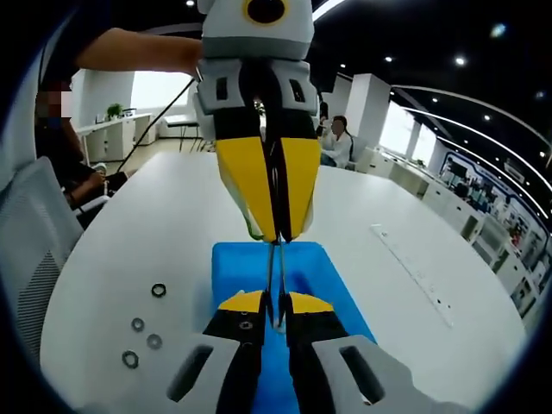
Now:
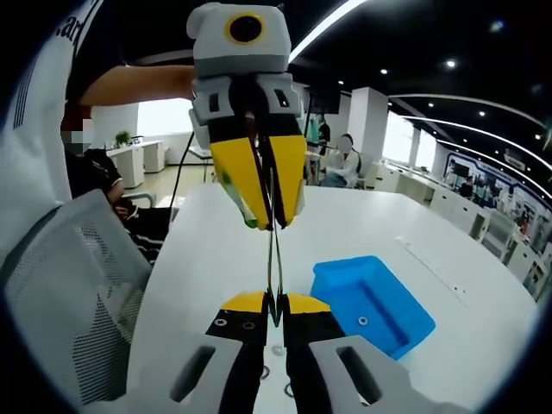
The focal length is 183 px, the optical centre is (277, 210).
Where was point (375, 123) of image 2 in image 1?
[374, 110]
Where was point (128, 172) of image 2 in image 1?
[117, 144]
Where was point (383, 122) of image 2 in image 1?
[383, 110]
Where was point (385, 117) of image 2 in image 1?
[386, 106]
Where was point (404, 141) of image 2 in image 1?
[403, 132]
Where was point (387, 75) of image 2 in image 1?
[392, 63]
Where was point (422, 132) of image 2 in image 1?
[422, 126]
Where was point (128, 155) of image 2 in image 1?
[118, 128]
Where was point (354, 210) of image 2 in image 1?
[326, 187]
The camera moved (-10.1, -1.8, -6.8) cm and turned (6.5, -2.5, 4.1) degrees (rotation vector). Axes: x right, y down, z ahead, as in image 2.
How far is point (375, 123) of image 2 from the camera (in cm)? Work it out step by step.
Same point in image 1: (374, 110)
Lens distortion: too large to triangulate
Depth ≈ 353.2 cm
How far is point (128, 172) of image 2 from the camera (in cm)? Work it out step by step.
Same point in image 1: (117, 144)
Lens distortion: too large to triangulate
Depth ≈ 234.8 cm
